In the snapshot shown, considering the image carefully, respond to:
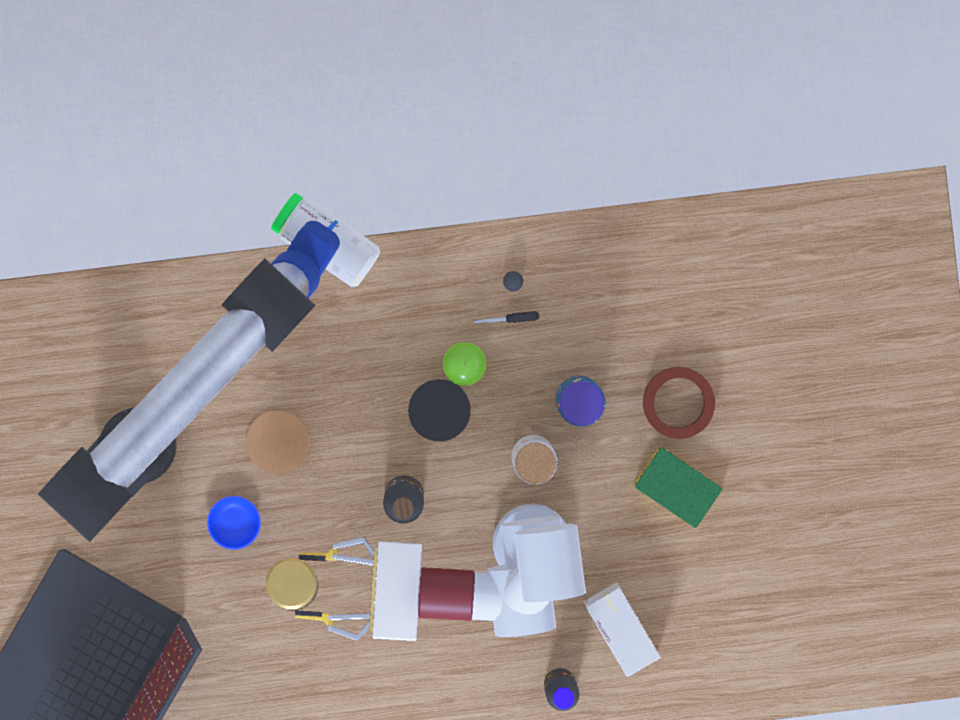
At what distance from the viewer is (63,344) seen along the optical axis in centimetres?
526.6

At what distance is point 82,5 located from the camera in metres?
6.166

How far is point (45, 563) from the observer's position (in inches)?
207.94

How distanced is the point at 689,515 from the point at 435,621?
415mm

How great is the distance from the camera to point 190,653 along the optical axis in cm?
510.8

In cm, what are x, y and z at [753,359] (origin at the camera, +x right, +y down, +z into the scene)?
(41.1, -0.1, 528.2)

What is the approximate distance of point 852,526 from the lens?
5.296 m

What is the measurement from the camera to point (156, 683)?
17.067 feet

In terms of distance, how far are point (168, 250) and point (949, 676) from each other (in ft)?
5.501

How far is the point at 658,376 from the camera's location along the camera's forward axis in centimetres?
525.7

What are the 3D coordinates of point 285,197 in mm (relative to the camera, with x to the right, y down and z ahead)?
(-343, -286, 6188)

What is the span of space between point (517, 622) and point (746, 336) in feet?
1.883

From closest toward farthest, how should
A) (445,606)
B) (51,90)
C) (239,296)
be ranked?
(239,296)
(445,606)
(51,90)

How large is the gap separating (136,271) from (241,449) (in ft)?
1.017

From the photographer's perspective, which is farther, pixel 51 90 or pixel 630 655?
pixel 51 90

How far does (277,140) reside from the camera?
6183mm

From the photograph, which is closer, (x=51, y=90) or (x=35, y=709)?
(x=35, y=709)
